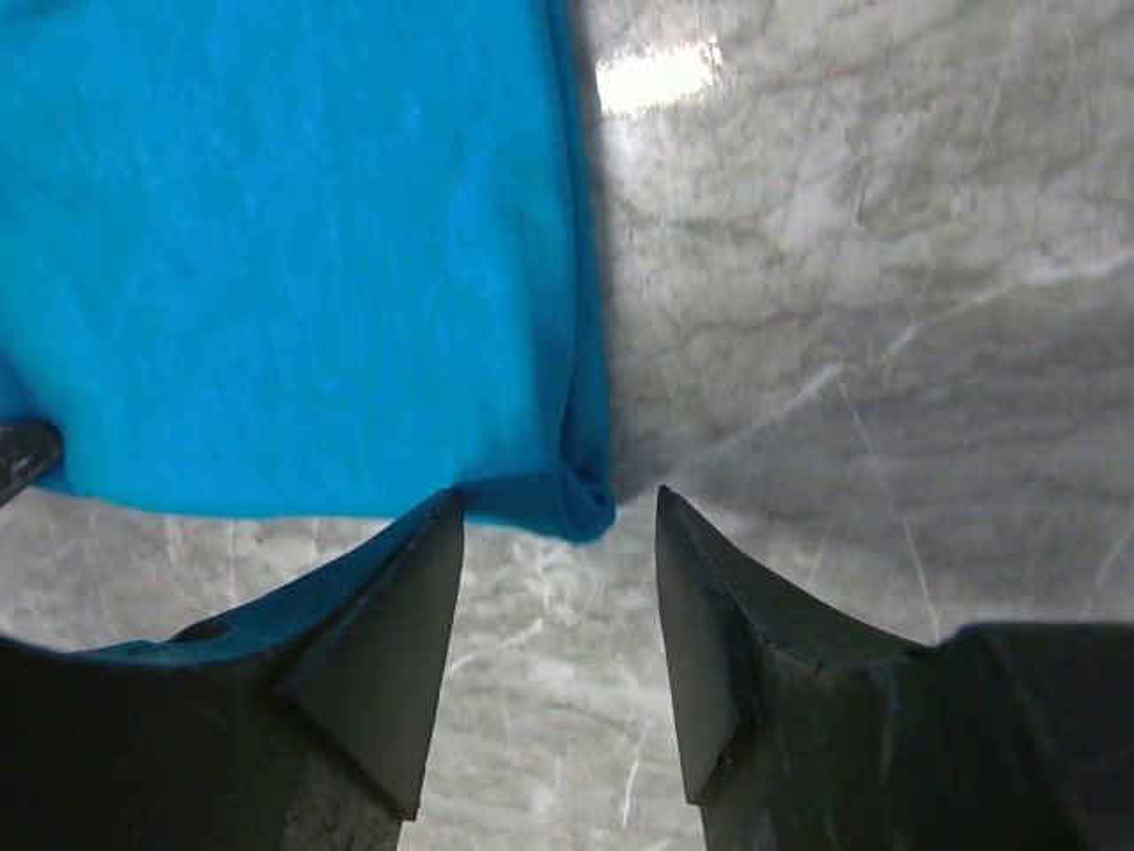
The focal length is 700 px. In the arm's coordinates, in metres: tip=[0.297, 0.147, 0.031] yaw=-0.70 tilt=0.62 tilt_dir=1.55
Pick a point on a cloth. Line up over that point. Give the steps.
Cloth: pixel (302, 288)
Where the gripper would land: (556, 508)
Gap right in the picture ≈ -0.065 m
Gap up in the picture ≈ 0.041 m
Picture right, in the arm's axes = (cos(yaw), sin(yaw)) = (cos(-0.70), sin(-0.70)) = (0.765, -0.644)
Picture up, in the arm's axes = (-sin(yaw), cos(yaw)) = (0.644, 0.765)
Move = gap right × picture right + gap up × picture up = -0.065 × (0.765, -0.644) + 0.041 × (0.644, 0.765) = (-0.023, 0.073) m
Goal = tip + move = (0.297, 0.147) + (-0.023, 0.073) = (0.274, 0.220) m
Distance to move = √((-0.023)² + 0.073²) = 0.077 m
Lined up before the move (within 0.02 m)? 0.077 ≥ 0.02, so no
